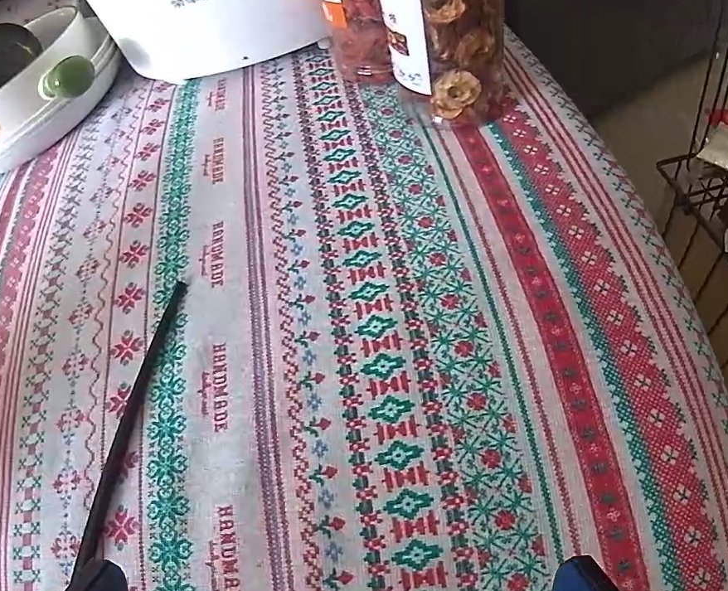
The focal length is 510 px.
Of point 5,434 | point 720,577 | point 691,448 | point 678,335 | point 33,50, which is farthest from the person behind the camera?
point 33,50

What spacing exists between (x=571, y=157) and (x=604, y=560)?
0.614 feet

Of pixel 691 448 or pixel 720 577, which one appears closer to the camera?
pixel 720 577

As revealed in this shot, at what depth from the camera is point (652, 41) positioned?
61.6 centimetres

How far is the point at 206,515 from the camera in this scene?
169mm

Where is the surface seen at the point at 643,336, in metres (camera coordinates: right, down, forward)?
(0.108, 0.010, 0.178)

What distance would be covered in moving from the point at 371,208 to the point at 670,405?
0.503ft

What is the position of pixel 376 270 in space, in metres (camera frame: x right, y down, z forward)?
(0.005, -0.011, 0.217)

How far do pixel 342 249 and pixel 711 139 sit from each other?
0.288 metres

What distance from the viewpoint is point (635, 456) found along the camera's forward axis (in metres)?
0.152

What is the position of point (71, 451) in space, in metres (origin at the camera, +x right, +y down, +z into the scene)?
(-0.132, 0.064, 0.194)

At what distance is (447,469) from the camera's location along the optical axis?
165 millimetres

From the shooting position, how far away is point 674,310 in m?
0.183

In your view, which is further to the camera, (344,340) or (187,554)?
(344,340)

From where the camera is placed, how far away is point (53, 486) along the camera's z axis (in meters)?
0.186

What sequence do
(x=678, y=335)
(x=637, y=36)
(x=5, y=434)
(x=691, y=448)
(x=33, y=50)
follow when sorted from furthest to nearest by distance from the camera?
(x=637, y=36), (x=33, y=50), (x=5, y=434), (x=678, y=335), (x=691, y=448)

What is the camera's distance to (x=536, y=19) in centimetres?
46.6

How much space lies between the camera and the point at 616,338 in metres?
0.179

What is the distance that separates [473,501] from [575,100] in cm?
61.0

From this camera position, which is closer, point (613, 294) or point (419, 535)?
point (419, 535)

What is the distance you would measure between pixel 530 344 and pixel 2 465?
249 millimetres

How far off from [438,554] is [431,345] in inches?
3.06

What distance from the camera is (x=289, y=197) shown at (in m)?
0.250
